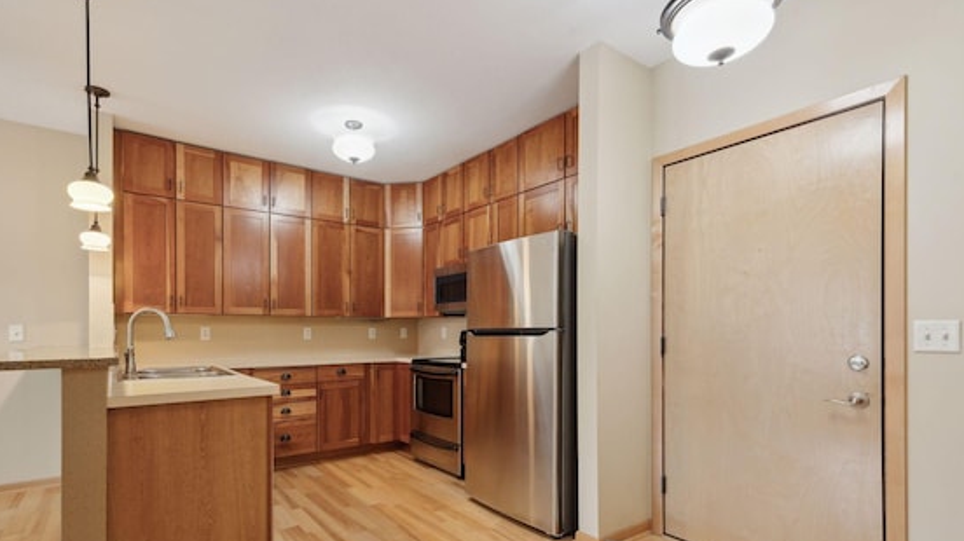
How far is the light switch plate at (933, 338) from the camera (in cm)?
162.5
